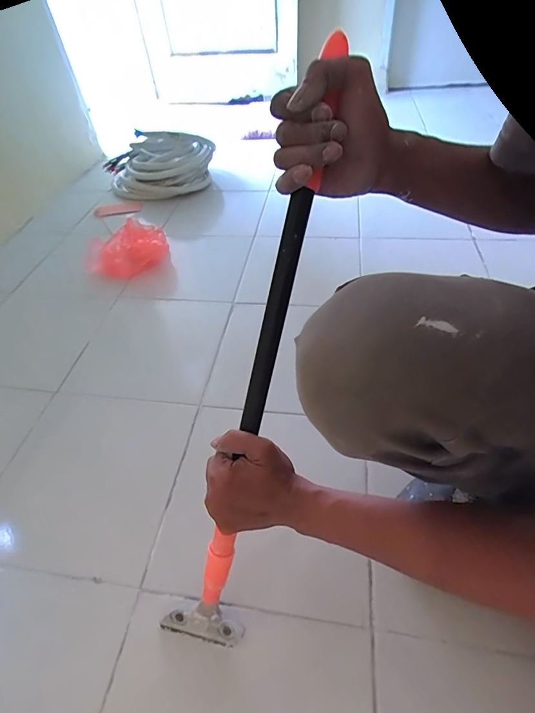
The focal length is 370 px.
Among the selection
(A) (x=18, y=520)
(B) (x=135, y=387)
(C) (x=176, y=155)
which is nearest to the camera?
(A) (x=18, y=520)

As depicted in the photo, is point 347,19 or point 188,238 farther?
point 347,19

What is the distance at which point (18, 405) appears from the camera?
767mm

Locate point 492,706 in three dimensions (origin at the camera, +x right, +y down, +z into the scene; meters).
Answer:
(0.280, 0.436, 0.465)

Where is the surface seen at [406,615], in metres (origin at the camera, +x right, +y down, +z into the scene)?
(0.172, 0.322, 0.462)

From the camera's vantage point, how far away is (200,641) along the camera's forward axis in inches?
17.91

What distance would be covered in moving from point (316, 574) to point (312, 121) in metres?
0.518

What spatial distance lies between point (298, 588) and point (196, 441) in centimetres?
27.5

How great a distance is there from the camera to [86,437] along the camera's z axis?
2.224 ft

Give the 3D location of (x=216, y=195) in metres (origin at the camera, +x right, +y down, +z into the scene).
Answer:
(-0.181, -0.567, 1.315)

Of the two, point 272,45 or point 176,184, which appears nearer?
point 176,184

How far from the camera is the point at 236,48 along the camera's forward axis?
5.457 feet

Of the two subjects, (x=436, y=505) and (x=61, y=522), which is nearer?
(x=436, y=505)

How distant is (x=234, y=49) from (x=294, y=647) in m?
2.118

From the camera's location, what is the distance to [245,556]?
50.2 centimetres

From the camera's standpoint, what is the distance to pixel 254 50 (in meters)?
1.720

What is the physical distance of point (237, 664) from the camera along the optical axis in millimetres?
442

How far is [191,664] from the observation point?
0.442 metres

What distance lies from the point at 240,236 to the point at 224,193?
158 millimetres

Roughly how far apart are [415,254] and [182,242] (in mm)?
718

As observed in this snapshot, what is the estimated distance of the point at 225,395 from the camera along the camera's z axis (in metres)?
0.706

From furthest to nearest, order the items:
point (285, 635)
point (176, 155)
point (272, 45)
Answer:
point (272, 45) > point (176, 155) > point (285, 635)

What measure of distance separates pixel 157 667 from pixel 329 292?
861 mm
